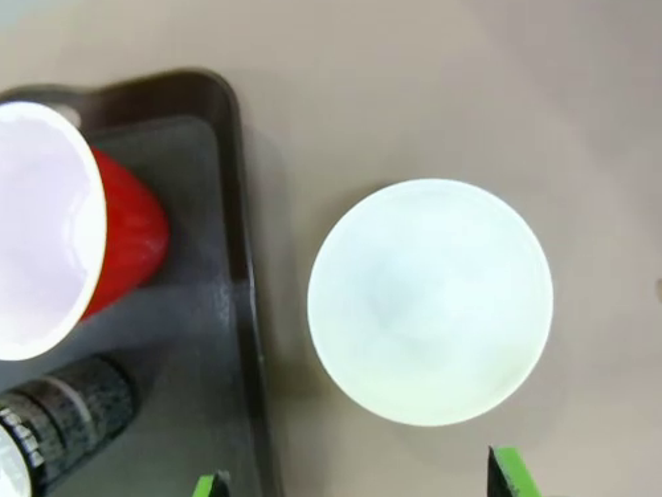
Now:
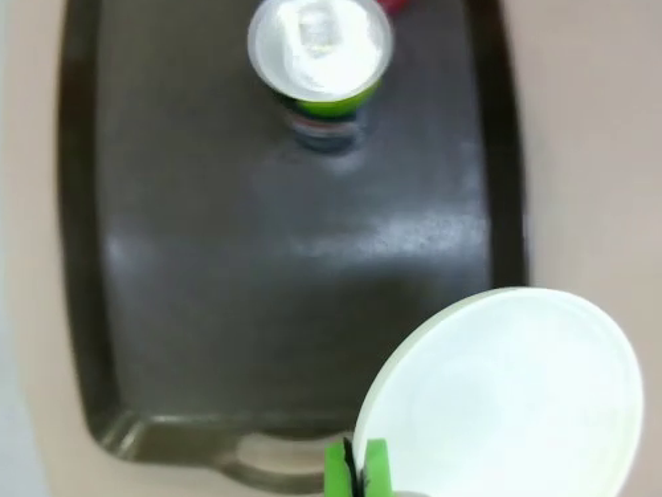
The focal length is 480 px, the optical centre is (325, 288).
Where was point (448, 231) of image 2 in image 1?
out of view
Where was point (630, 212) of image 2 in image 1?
[468, 453]
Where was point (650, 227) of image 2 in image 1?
hidden
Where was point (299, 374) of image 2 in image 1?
out of view
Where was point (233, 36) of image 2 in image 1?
out of view
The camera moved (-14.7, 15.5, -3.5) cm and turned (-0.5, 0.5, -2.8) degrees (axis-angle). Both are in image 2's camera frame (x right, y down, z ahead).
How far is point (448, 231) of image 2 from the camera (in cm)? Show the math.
Same point in image 1: out of view, so can't triangulate
Estimated depth ≈ 28.7 cm
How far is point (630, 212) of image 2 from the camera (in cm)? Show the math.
Same point in image 1: (468, 453)
Lens distortion: too large to triangulate
Estimated depth ≈ 30.1 cm
